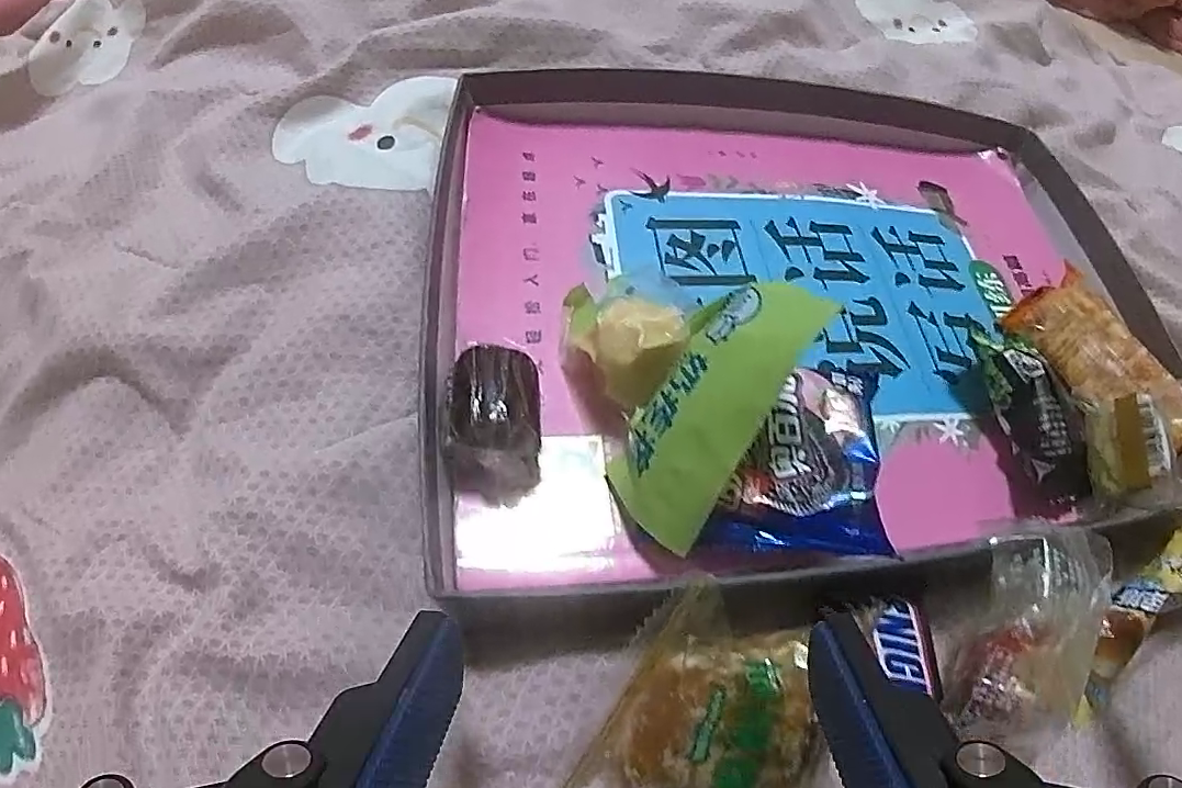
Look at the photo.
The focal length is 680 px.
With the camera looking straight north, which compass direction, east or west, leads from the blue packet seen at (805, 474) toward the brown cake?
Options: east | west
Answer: west
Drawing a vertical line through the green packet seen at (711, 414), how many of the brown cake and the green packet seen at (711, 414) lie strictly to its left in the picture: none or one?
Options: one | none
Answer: one
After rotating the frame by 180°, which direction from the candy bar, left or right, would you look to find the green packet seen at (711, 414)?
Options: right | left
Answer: right
